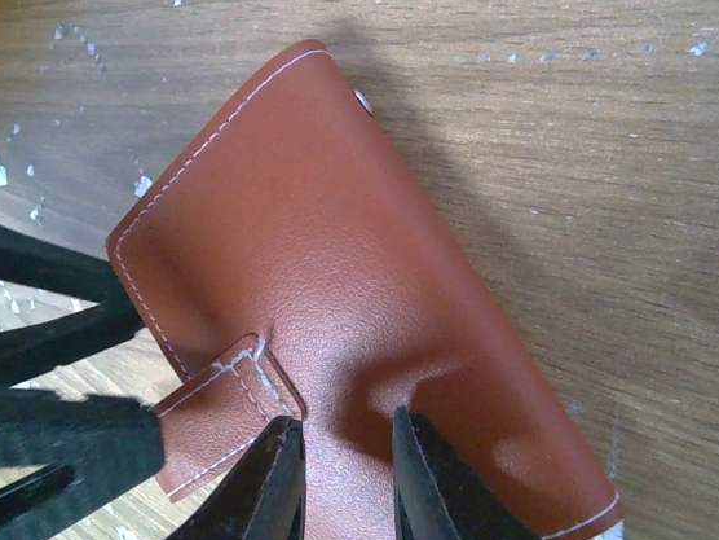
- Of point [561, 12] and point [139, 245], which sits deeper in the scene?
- Point [139, 245] is farther.
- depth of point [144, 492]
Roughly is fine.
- 0.16 metres from the camera.
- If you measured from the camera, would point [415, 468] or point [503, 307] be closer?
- Point [415, 468] is closer.
